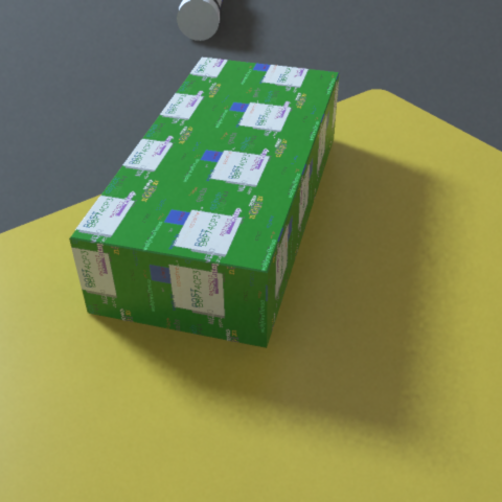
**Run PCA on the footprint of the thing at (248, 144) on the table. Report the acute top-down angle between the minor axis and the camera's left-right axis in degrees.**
approximately 15 degrees

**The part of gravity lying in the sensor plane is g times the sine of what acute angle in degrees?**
approximately 49 degrees

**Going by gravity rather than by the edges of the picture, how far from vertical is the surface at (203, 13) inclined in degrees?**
approximately 0 degrees

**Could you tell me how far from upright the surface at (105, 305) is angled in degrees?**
approximately 0 degrees

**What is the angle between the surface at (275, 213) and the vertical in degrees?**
approximately 90 degrees

